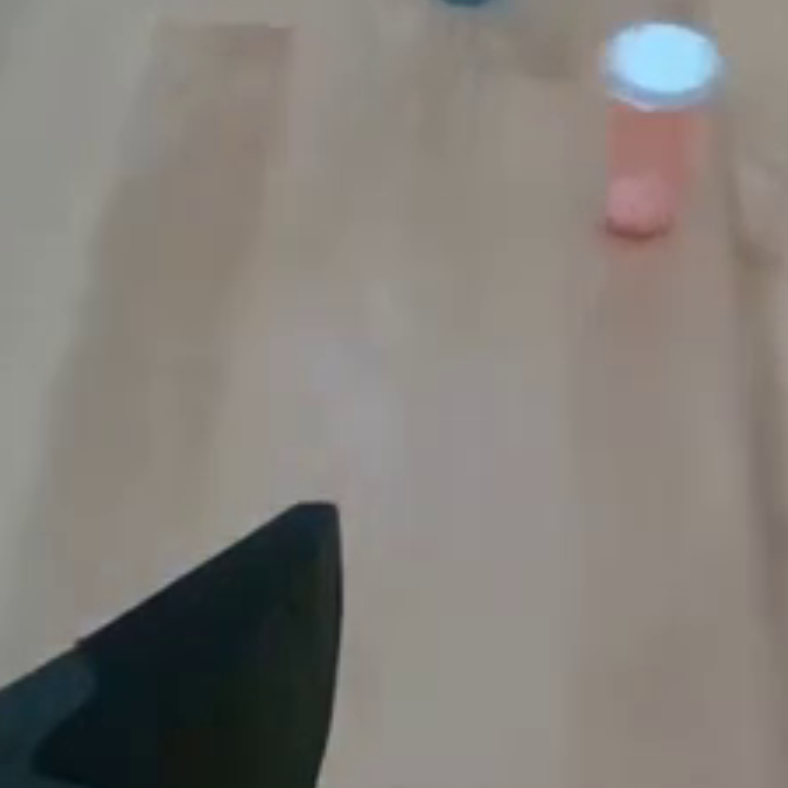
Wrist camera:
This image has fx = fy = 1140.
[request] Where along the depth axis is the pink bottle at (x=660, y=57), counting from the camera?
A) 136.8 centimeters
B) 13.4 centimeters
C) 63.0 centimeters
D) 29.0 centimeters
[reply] D
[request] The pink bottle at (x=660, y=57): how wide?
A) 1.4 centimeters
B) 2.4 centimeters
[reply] B
